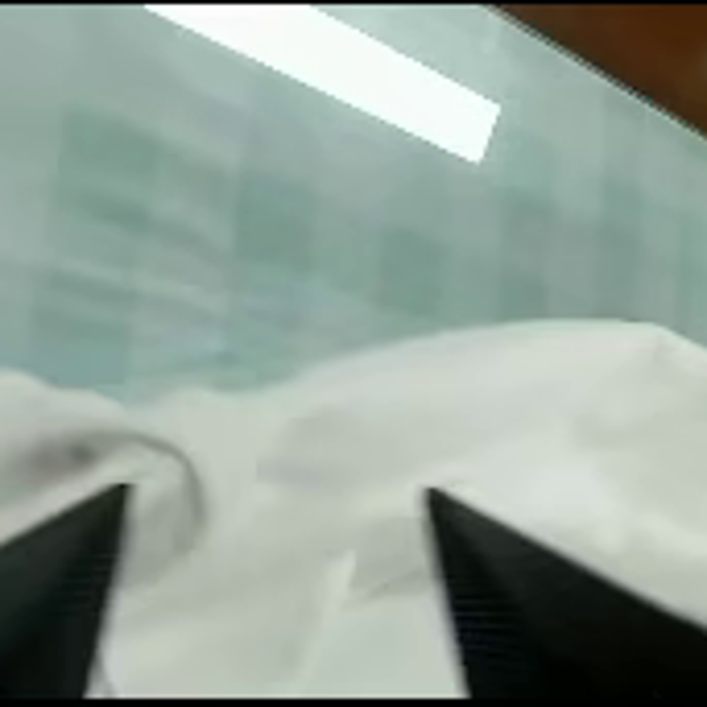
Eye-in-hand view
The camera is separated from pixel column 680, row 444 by 55.2 cm.
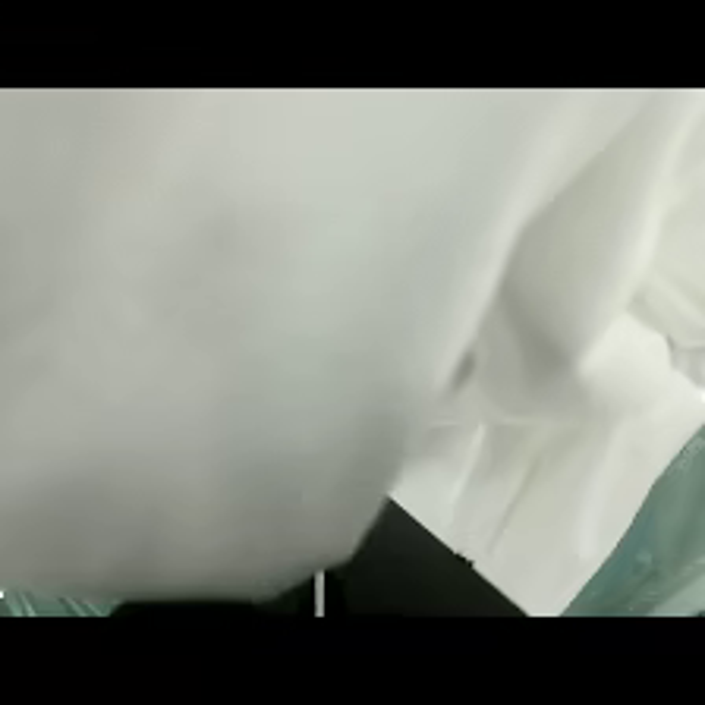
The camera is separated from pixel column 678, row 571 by 52.5 cm.
